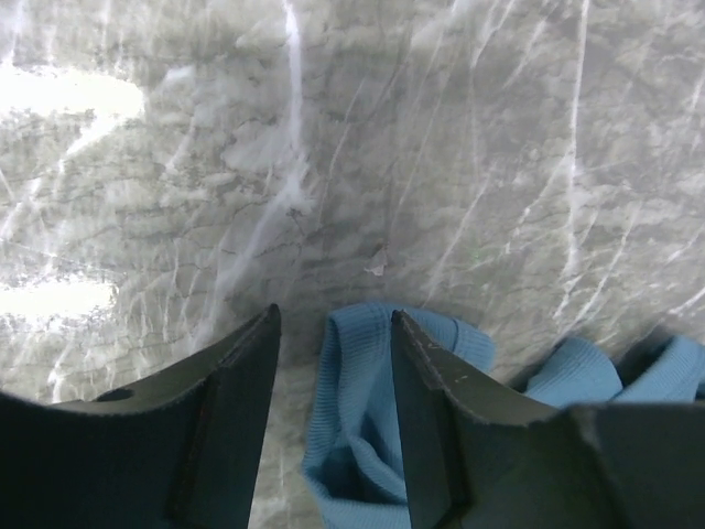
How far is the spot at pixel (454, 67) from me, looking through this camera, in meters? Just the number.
0.145
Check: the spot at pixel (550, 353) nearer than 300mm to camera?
Yep
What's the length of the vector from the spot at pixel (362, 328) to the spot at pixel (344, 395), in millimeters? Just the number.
25
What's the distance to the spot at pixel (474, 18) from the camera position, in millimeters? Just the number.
141
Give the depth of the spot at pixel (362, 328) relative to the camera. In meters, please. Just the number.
0.154
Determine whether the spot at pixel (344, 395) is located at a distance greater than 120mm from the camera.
Yep
